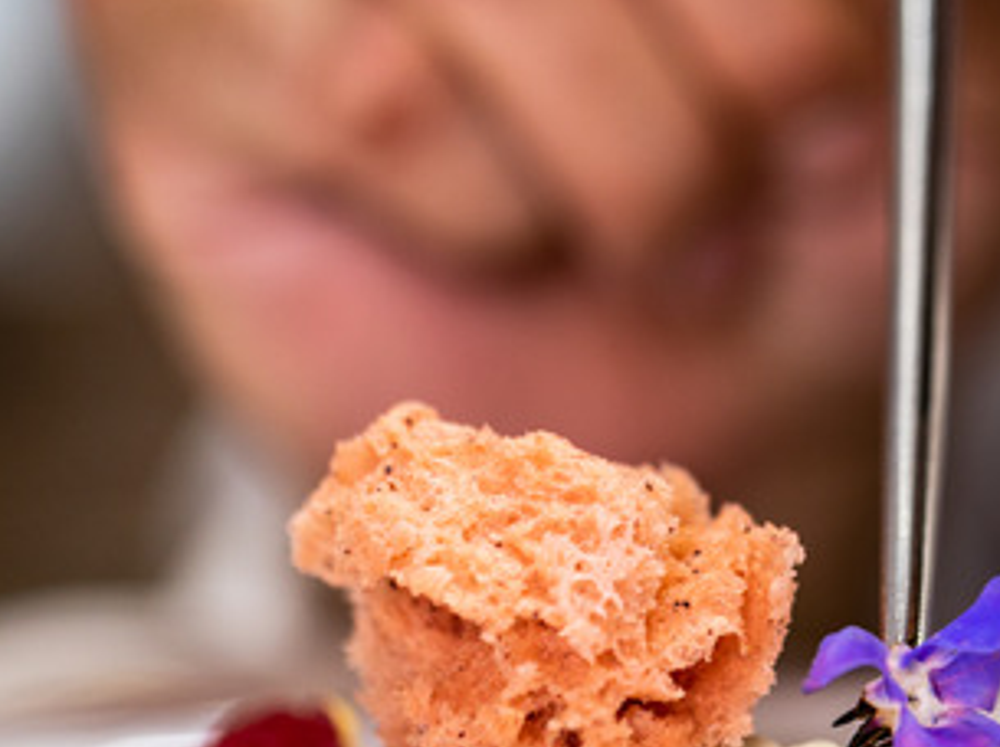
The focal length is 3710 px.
Input: Guess how far the pink sponge cake piece at column 545, row 601 is from the lens.
Output: approximately 27.2 centimeters
Input: Is the point at column 434, row 673 more than 10 centimeters from where the picture was taken? Return a boolean.
Output: true
Input: What's the distance from my viewpoint to the point at column 447, row 447?
Output: approximately 27.7 centimeters
Input: In this picture, how far from the camera is the point at column 460, row 660?
Output: approximately 27.8 centimeters
Input: Check whether the distance from the camera to the point at column 493, row 686 exceeds 20 centimeters. Return a boolean.
Output: true
Input: If you measured straight from the point at column 447, row 447 to the pink sponge cake piece at column 545, row 601 with a ruler, what would you get?
Output: approximately 1.5 centimeters
